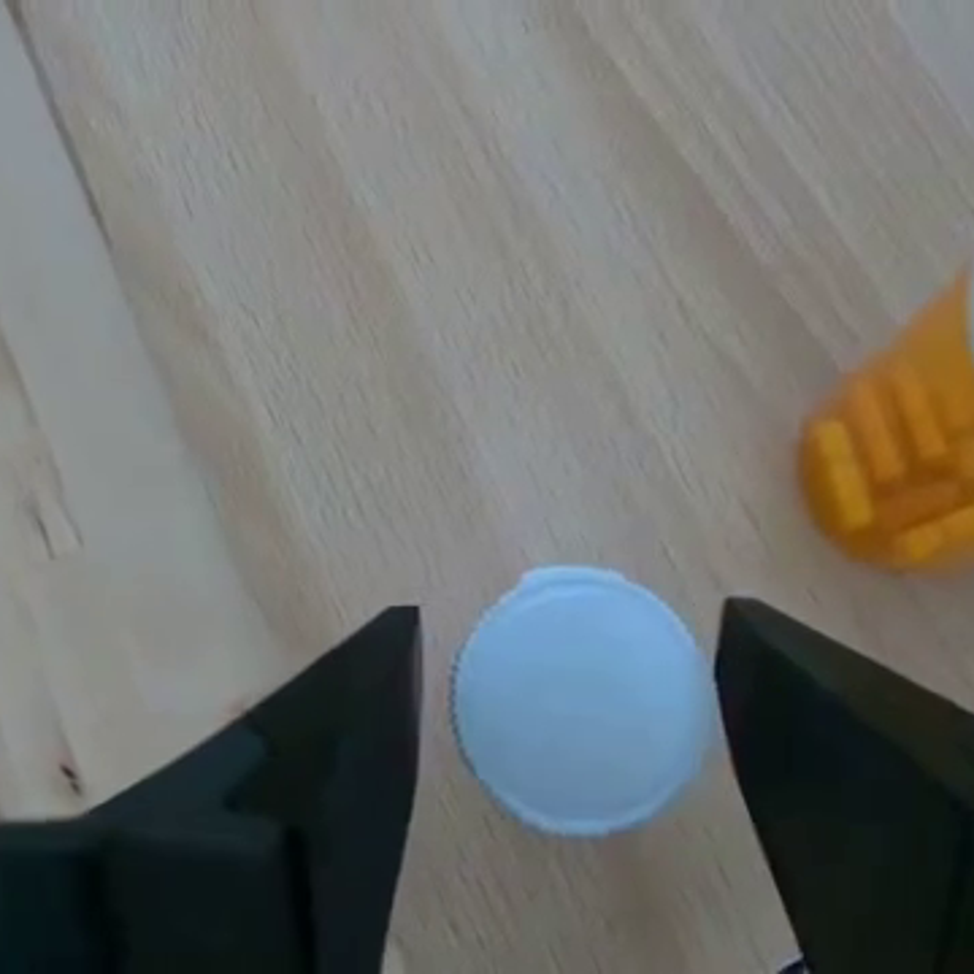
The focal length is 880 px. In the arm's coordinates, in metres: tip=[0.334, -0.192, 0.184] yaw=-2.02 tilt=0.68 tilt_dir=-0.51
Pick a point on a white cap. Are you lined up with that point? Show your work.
White cap: at (585, 702)
Where the gripper would land if lowered vertically: (579, 641)
Gap right in the image: about -0.002 m
Gap up in the image: about -0.010 m
Image right, in the arm's axes = (cos(yaw), sin(yaw)) = (cos(-2.02), sin(-2.02)) = (-0.434, -0.901)
Image up, in the arm's axes = (-sin(yaw), cos(yaw)) = (0.901, -0.434)
Move = gap right * image right + gap up * image up = -0.002 * (-0.434, -0.901) + (-0.010) * (0.901, -0.434) = (-0.008, 0.006) m
Goal = tip + move = (0.334, -0.192) + (-0.008, 0.006) = (0.326, -0.186) m
Length of the move = sqrt((-0.008)^2 + 0.006^2) = 0.010 m
Lined up (within 0.02 m)? 0.010 < 0.02, so yes
